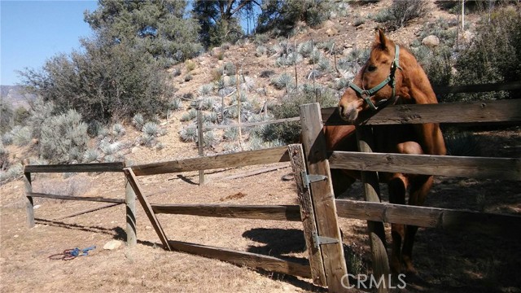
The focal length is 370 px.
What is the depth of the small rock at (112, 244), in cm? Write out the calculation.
Edge pixels: (102, 247), (122, 242)
True size ≈ 32.9 cm
Size in the image = √((122 − 102)² + (247 − 242)²) = 21 px
Depth = focal length × true size / size in the image = 370 × 32.9 / 21 = 579.7 cm
